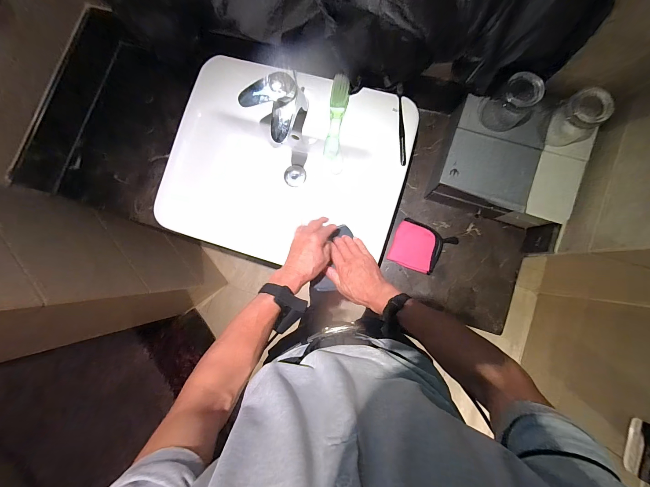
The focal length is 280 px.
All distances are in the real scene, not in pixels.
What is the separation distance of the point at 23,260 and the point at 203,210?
38.4 cm

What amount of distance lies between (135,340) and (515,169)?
1494mm

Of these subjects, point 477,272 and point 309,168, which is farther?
point 309,168

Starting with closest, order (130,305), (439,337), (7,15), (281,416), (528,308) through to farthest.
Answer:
(281,416) → (439,337) → (7,15) → (130,305) → (528,308)

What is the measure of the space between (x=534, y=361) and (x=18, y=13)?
6.259 ft

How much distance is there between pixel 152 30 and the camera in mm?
597

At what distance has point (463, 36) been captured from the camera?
1.432 ft

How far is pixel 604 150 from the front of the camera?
486 mm

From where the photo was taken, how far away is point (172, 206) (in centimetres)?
64.8

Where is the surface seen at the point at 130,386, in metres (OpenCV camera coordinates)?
(-0.893, 0.657, 1.265)

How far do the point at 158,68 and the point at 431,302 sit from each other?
2.806 ft

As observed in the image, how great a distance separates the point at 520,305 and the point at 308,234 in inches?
46.20

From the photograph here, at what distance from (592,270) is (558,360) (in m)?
0.349

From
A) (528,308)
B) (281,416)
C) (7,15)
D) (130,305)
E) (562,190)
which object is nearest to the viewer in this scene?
(281,416)

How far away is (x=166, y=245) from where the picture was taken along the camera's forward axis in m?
1.101

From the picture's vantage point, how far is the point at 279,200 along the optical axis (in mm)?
744

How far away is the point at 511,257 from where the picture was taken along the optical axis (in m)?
0.625

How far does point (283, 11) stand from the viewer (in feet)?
1.577

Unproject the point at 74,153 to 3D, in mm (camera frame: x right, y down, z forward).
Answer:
(-680, -245, 750)

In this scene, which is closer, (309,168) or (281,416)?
(281,416)

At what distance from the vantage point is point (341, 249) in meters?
0.576

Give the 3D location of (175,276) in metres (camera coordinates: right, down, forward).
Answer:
(-0.641, 0.141, 1.184)

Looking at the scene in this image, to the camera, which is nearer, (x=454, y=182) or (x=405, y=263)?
(x=454, y=182)
